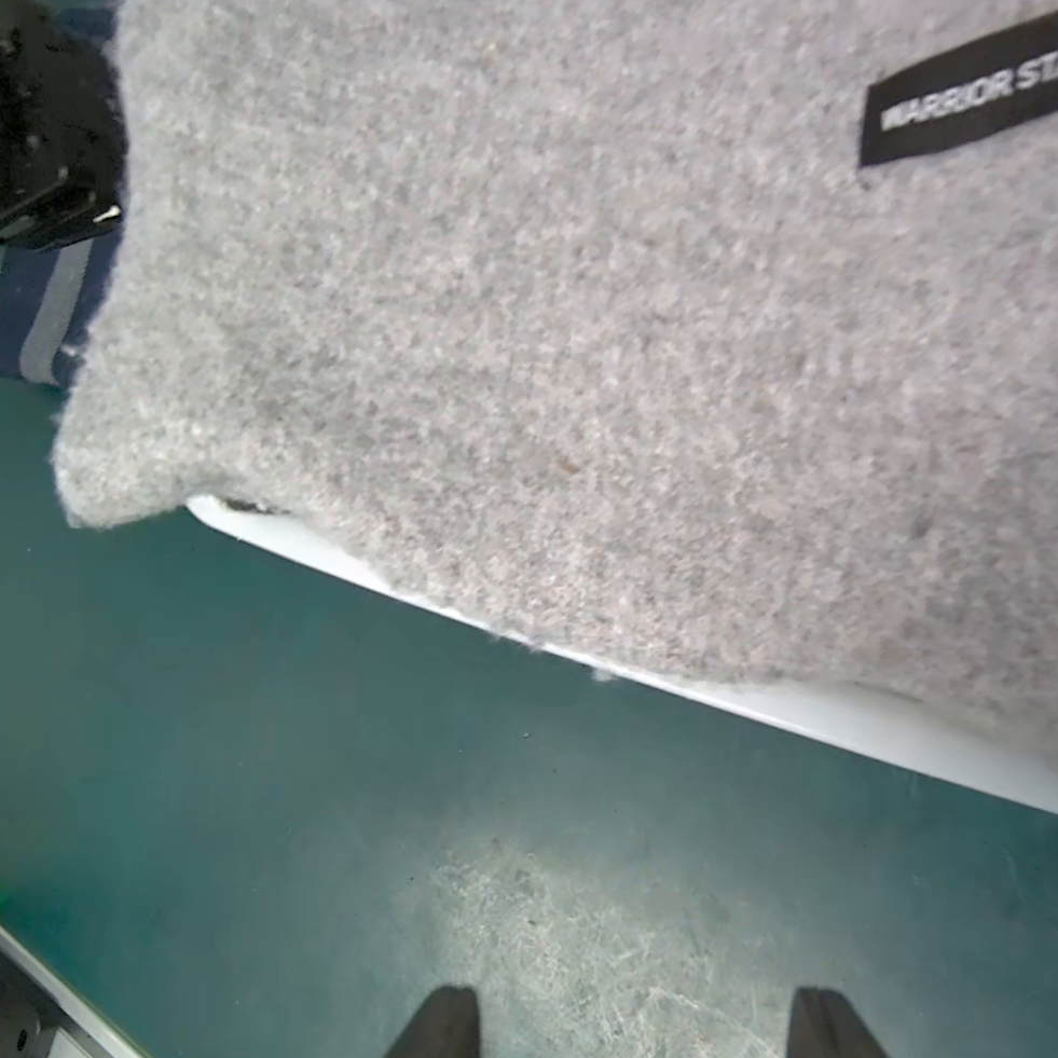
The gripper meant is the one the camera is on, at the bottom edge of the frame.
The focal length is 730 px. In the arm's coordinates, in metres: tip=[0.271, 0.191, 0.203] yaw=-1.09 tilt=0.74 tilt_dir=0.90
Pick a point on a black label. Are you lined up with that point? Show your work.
Black label: at (1002, 79)
Spot straight below the gripper: (793, 879)
Offset right in the image ≈ 0.061 m
Offset up in the image ≈ 0.159 m
Image right, in the arm's axes = (cos(yaw), sin(yaw)) = (cos(-1.09), sin(-1.09)) = (0.462, -0.887)
Image up, in the arm's axes = (-sin(yaw), cos(yaw)) = (0.887, 0.462)
Move = offset right × image right + offset up × image up = 0.061 × (0.462, -0.887) + 0.159 × (0.887, 0.462) = (0.169, 0.019) m
New position = tip + move = (0.271, 0.191) + (0.169, 0.019) = (0.440, 0.210) m
Distance to move = √(0.169² + 0.019²) = 0.170 m
Lined up (within 0.02 m)? 0.170 ≥ 0.02, so no
